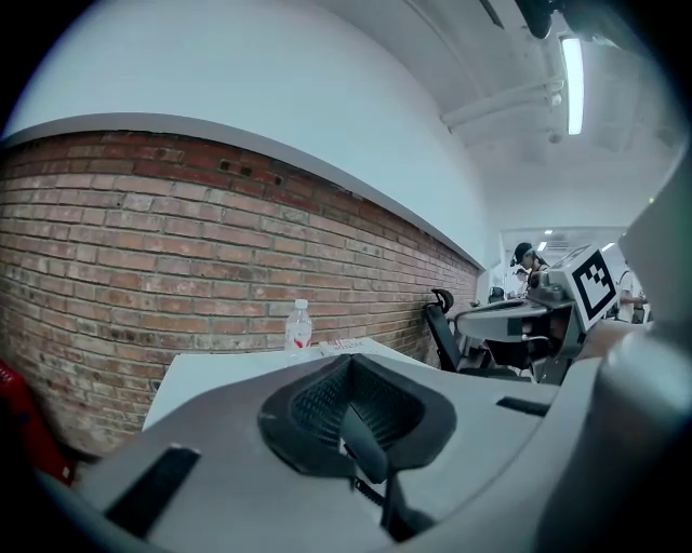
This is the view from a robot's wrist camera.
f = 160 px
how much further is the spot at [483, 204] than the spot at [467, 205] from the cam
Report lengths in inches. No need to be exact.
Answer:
23
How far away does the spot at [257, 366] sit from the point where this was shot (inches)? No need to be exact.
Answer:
17
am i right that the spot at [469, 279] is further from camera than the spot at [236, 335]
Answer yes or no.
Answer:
yes
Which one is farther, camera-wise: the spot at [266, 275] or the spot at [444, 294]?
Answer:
spot at [444, 294]
